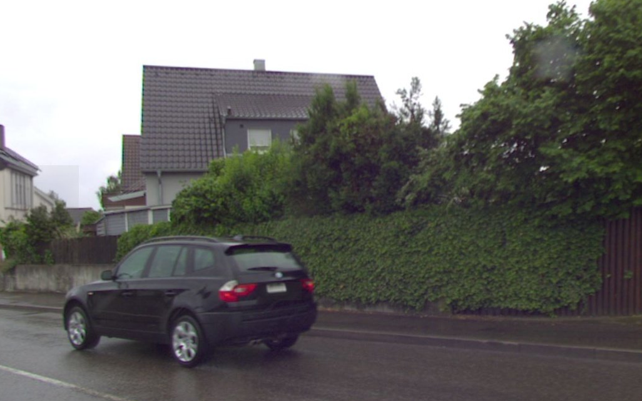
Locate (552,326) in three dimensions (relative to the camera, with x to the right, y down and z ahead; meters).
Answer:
(3.80, 2.01, 9.82)

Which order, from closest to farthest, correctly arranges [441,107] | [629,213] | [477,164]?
[629,213]
[477,164]
[441,107]

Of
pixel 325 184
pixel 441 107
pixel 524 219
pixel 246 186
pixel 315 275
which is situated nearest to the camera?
pixel 315 275

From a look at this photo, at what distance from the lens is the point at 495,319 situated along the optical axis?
10.3 meters

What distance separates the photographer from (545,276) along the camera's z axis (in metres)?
10.1

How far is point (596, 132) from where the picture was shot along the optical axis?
9666 mm

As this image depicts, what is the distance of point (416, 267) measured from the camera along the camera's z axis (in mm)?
11238

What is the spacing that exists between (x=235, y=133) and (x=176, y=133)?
2.26m

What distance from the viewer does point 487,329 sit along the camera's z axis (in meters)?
10.5

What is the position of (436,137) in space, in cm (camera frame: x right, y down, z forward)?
(234, -123, 1246)

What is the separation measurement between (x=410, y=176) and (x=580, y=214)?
3.21 metres

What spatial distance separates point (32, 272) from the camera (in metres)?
22.1

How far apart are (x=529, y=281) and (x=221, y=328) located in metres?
5.31

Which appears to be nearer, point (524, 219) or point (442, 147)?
point (524, 219)

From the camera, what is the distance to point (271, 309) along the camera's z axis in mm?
7141

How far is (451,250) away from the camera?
10.8m

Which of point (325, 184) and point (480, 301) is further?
point (325, 184)

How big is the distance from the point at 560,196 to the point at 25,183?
49409 mm

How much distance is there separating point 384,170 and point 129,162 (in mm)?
33952

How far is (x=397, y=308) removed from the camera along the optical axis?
11.7m

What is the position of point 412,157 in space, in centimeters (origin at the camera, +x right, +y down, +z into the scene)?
(177, -80, 1195)

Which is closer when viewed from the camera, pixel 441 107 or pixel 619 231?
pixel 619 231

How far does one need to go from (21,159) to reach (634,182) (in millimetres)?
58795
